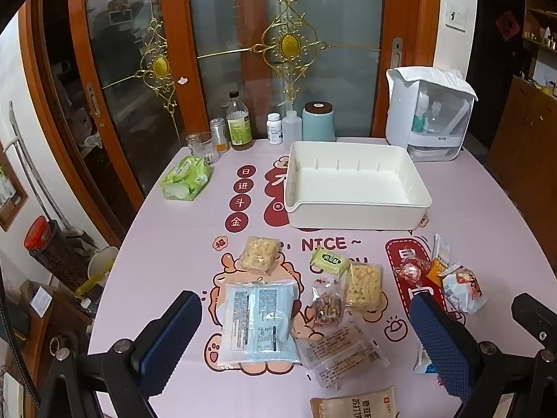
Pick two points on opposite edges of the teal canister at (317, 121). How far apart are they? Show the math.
Physical size ~ 9.8 cm
Edge pixels: (302, 122), (334, 121)
Size in pixels = sqrt((334 - 302)**2 + (122 - 121)**2) = 32 px
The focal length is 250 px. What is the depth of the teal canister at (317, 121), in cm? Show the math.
Depth = focal length * physical size / size in pixels = 250 * 9.8 / 32 = 76.6 cm
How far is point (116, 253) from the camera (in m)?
1.199
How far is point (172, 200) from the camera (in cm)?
63.1
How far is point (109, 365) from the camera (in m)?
0.052
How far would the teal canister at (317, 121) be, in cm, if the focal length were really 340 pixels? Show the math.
Depth = focal length * physical size / size in pixels = 340 * 9.8 / 32 = 104.1 cm
